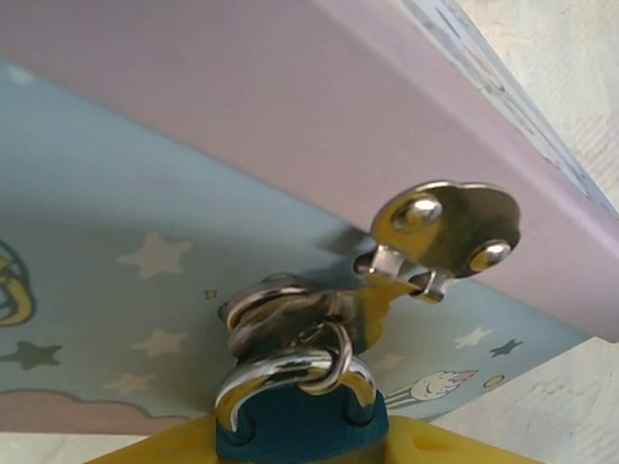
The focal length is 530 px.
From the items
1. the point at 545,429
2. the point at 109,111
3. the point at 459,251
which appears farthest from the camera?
the point at 545,429

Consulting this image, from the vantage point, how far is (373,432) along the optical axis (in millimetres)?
77

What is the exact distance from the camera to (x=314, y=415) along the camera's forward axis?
0.253 feet

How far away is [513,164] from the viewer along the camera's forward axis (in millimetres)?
64

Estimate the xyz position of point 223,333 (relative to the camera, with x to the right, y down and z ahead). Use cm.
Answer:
(-1.3, 1.5, 7.7)

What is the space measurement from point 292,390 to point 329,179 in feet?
0.121

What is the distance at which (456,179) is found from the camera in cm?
6.2

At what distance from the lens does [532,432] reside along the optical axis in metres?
0.370

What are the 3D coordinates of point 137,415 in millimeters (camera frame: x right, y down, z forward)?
(-31, 33, 94)

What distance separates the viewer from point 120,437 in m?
0.159

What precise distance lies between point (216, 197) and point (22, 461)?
0.127 meters

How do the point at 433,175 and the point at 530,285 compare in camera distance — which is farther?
the point at 530,285

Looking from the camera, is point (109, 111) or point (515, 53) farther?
point (515, 53)

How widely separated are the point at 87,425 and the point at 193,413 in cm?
1.9

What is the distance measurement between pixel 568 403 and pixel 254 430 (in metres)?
0.415

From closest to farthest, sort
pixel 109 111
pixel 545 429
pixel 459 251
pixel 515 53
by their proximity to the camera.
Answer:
1. pixel 109 111
2. pixel 459 251
3. pixel 515 53
4. pixel 545 429

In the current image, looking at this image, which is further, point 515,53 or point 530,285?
point 515,53

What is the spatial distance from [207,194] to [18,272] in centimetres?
2.4

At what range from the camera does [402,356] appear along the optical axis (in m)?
0.100

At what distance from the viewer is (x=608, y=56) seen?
1.638ft

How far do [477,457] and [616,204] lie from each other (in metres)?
0.513

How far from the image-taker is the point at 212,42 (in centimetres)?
4.3

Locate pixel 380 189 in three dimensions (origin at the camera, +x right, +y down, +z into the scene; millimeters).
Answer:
(8, -5, 60)
